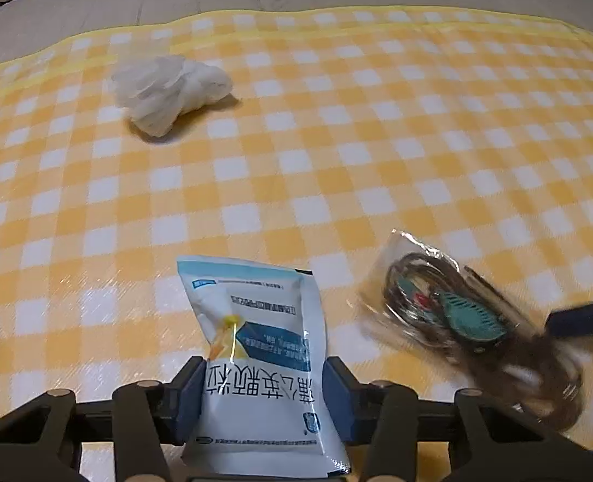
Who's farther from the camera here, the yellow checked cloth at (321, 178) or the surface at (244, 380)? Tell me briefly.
Probably the yellow checked cloth at (321, 178).
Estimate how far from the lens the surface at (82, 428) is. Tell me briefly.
Approximately 8.0 centimeters.
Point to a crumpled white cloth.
(168, 96)
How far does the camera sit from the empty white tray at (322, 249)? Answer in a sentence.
I don't see any empty white tray in this image.
